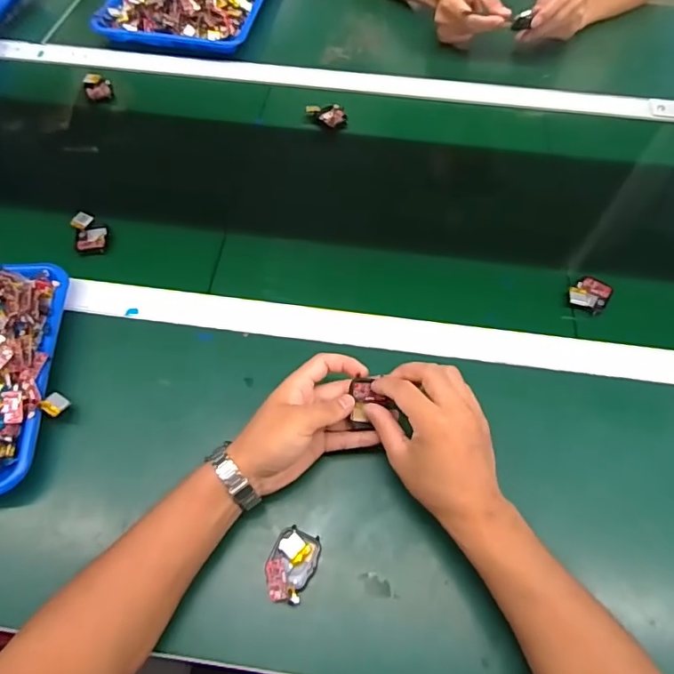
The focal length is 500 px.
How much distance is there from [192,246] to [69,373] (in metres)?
0.19

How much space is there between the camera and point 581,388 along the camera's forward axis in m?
0.51

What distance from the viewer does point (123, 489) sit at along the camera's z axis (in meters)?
0.46

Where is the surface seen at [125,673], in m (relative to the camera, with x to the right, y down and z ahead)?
(-0.152, 0.242, 0.362)

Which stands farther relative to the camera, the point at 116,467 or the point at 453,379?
the point at 116,467

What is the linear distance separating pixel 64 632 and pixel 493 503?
316 mm

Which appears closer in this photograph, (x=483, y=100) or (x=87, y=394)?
(x=87, y=394)

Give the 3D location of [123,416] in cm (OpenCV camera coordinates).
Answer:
(-21.0, 7.8, 49.4)

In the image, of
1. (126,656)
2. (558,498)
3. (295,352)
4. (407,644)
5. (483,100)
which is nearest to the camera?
(126,656)

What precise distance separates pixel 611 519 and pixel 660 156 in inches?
23.38

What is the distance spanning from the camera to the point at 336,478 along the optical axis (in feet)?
1.51

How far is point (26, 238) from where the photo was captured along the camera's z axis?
2.890 ft

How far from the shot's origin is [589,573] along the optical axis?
428 mm

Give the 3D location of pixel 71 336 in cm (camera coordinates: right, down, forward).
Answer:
(-27.0, 0.0, 51.1)

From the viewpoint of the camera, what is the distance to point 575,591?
362 mm

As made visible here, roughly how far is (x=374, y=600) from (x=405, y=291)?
0.35 meters

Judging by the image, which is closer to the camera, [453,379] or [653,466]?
[453,379]

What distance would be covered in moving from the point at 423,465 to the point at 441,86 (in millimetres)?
629

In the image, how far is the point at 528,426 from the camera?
498 millimetres

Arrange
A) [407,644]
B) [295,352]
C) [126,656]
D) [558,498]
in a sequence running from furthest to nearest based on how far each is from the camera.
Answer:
[295,352]
[558,498]
[407,644]
[126,656]

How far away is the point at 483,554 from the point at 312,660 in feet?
0.52

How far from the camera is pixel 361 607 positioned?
41.2 centimetres

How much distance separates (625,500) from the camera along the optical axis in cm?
46.3
